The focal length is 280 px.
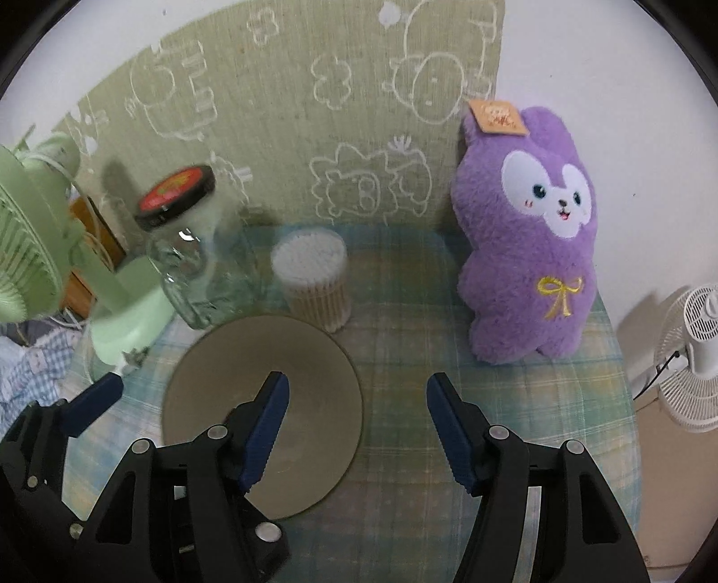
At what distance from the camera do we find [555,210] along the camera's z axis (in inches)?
5.82

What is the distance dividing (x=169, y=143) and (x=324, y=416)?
323mm

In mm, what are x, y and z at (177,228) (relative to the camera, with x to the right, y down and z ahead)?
(-125, -55, 157)

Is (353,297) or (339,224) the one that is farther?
(339,224)

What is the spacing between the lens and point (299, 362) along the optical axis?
0.164 m

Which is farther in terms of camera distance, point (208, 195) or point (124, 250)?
point (124, 250)

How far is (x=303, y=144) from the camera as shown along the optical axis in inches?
9.12

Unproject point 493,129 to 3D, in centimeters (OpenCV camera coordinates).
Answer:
(10.0, -13.1, 15.4)

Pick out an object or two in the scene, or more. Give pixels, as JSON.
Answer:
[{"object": "white fan", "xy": [696, 354]}]

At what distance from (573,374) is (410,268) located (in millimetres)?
197

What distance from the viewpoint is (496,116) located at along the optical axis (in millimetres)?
155

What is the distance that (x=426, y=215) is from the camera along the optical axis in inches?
11.31

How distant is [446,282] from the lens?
264 millimetres

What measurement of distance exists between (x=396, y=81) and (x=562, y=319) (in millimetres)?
234

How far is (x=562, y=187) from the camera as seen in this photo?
146 millimetres

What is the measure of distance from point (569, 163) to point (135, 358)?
444 mm

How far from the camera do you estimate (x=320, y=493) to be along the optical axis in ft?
0.356

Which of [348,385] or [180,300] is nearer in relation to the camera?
[348,385]
